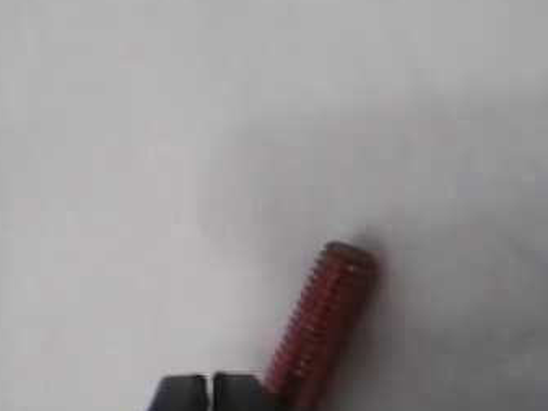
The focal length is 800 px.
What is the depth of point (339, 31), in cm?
14.2
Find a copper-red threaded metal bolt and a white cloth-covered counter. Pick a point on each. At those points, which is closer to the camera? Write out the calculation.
Copper-red threaded metal bolt: at (322, 319), depth ≈ 12.8 cm
White cloth-covered counter: at (4, 104), depth ≈ 23.0 cm
Compare the depths: 12.8 < 23.0
Closer: copper-red threaded metal bolt
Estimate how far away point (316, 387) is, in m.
0.13
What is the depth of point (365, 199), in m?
0.14
